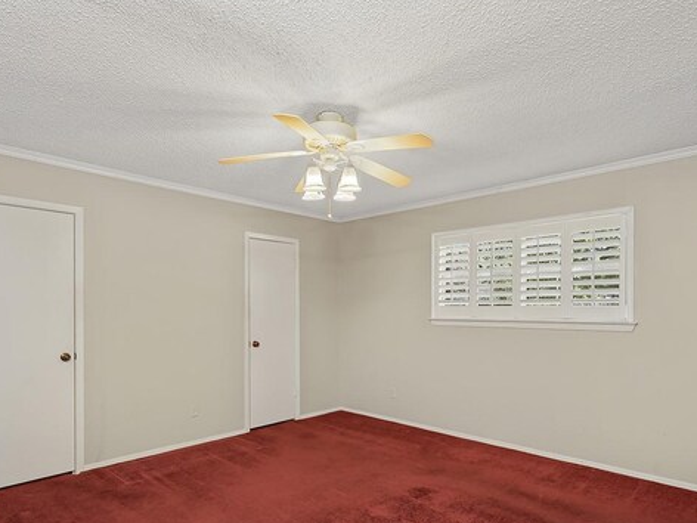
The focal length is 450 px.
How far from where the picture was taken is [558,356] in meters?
3.91

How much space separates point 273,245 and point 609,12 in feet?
13.3

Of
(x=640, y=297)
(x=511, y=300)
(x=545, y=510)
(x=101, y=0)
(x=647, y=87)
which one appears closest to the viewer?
(x=101, y=0)

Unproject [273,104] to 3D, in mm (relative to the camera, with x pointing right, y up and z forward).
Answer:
(-426, 902, 2636)

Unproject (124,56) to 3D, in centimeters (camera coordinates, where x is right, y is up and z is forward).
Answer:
(-105, 96, 218)

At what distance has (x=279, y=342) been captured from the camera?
5260 millimetres

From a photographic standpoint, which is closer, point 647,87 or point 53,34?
point 53,34

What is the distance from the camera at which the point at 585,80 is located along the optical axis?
234 cm

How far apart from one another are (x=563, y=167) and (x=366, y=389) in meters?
3.37

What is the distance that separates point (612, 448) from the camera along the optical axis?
3.56 metres

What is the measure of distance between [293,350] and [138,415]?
73.2 inches

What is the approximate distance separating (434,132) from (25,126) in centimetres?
271

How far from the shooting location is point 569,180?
3969 millimetres

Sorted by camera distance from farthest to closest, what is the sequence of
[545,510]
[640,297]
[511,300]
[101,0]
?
[511,300], [640,297], [545,510], [101,0]

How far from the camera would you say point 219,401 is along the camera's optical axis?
4.64 meters

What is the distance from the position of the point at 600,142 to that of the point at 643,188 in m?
0.67

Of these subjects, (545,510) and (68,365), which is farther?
(68,365)

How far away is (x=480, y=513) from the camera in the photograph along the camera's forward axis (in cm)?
286

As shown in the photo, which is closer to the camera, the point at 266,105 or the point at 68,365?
the point at 266,105

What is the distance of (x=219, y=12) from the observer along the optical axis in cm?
184

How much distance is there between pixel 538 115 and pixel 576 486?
269 cm

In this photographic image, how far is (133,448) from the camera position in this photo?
157 inches

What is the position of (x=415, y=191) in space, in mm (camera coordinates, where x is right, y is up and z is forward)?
(695, 714, 4628)
